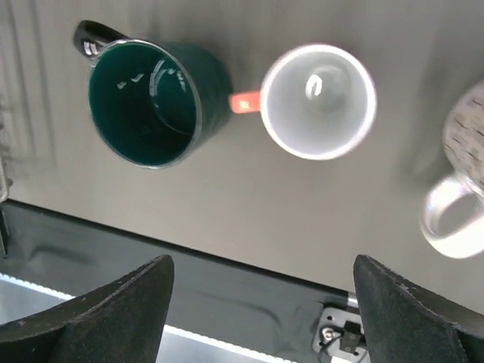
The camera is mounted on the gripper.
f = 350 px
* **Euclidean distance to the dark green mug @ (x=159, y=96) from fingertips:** 22.5 cm
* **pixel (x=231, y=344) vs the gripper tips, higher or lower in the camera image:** lower
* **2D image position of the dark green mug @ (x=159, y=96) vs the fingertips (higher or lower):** higher
